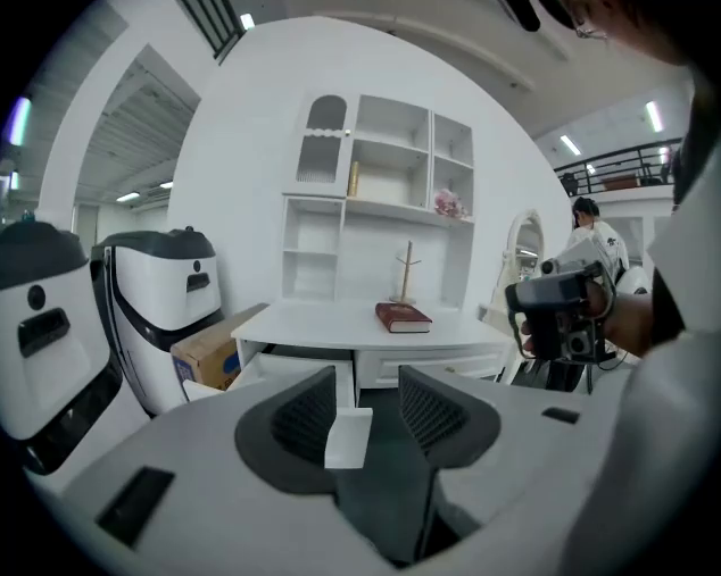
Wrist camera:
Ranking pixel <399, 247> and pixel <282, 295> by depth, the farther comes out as pixel <399, 247>.
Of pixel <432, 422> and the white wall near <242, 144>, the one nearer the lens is pixel <432, 422>.
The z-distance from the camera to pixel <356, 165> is thirty inches.
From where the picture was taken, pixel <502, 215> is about forty-one inches away.
